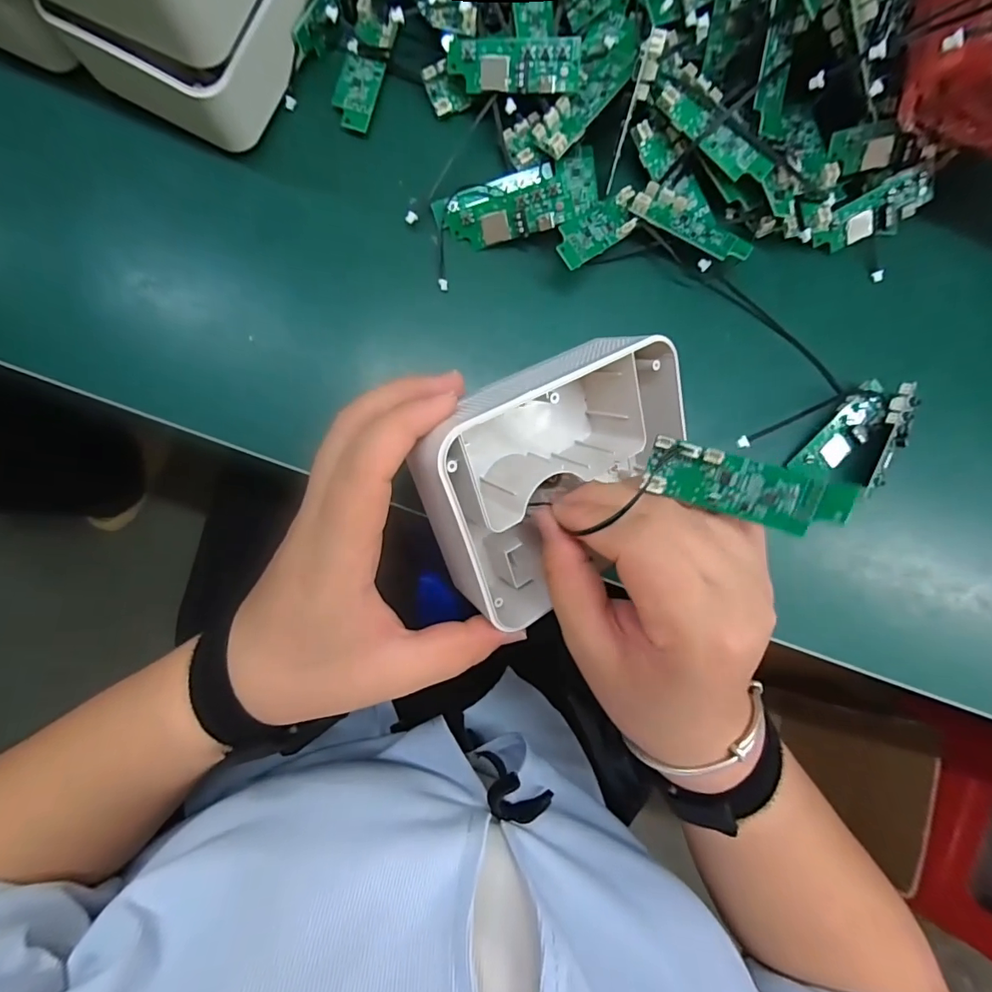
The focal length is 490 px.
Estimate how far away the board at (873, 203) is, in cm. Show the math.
Opposite edges: (811, 246), (933, 175)
Real size ≈ 8.2 cm
Size in the image = √((933 - 811)² + (246 - 175)²) = 141 px
Depth = focal length · real size / size in the image = 490 · 8.2 / 141 = 28.5 cm
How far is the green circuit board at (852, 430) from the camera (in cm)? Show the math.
Opposite edges: (916, 383), (832, 476)
Real size ≈ 7.3 cm
Size in the image = √((916 - 832)² + (476 - 383)²) = 125 px
Depth = focal length · real size / size in the image = 490 · 7.3 / 125 = 28.6 cm
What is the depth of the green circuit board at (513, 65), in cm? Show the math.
Opposite edges: (446, 65), (580, 64)
Real size ≈ 7.1 cm
Size in the image = √((580 - 446)² + (65 - 64)²) = 134 px
Depth = focal length · real size / size in the image = 490 · 7.1 / 134 = 26.0 cm
